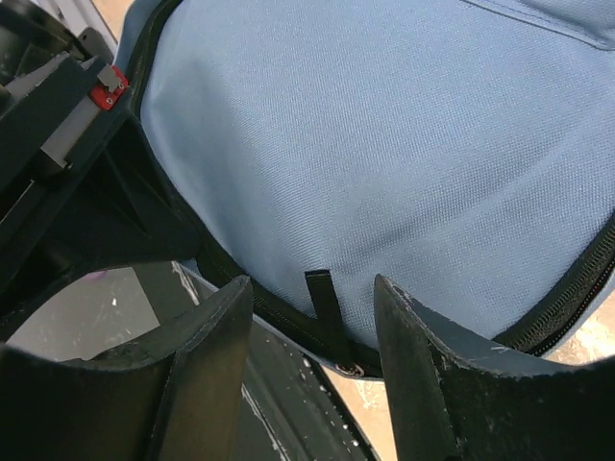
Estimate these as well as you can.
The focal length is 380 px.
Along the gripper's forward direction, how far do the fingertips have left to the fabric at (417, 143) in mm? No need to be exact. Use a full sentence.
The fingertips would draw level with the fabric at (417, 143) after a forward move of 56 mm.
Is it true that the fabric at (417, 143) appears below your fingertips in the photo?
No.
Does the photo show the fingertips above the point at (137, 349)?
Yes.
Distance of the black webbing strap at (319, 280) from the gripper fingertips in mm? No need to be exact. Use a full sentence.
The black webbing strap at (319, 280) sits 21 mm from the gripper's fingertips.
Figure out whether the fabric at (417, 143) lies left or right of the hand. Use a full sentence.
The side of the gripper that the fabric at (417, 143) is on is the right.
